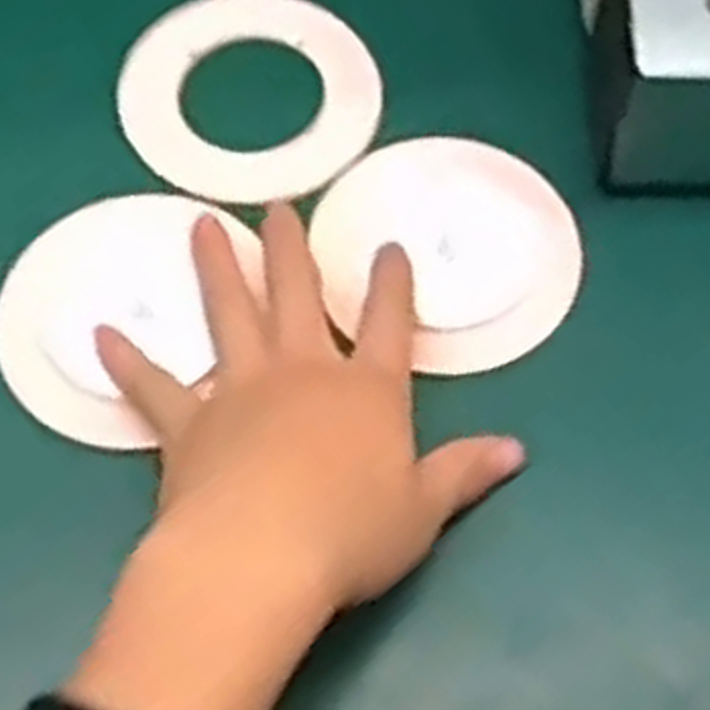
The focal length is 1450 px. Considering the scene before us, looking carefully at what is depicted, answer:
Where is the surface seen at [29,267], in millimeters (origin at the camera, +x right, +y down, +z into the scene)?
(-119, -33, 547)

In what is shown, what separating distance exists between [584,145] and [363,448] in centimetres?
18.8

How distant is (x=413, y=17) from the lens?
0.612m

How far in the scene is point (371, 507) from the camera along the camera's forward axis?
0.446m

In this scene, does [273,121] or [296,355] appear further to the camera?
[273,121]

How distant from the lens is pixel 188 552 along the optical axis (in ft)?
1.372

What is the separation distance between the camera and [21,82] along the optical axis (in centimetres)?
62.1

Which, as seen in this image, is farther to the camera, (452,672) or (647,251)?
(647,251)

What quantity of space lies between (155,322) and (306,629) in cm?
16.0

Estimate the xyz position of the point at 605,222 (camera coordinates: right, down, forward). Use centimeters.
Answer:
(9.8, -5.1, 55.8)

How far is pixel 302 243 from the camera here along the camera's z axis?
1.800 feet

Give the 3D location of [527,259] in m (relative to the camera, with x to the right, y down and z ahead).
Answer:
(0.066, -0.037, 0.551)

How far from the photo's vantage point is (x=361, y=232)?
0.558 metres

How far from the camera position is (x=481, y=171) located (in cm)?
57.2

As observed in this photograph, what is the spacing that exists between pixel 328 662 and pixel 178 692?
0.095 m

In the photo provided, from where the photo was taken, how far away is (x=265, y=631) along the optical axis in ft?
1.328

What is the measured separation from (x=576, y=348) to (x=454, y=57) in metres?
0.143

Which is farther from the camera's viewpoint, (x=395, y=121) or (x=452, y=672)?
(x=395, y=121)

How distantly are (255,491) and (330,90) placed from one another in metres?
0.214

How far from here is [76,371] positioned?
52.7cm

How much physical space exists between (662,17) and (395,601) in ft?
0.738
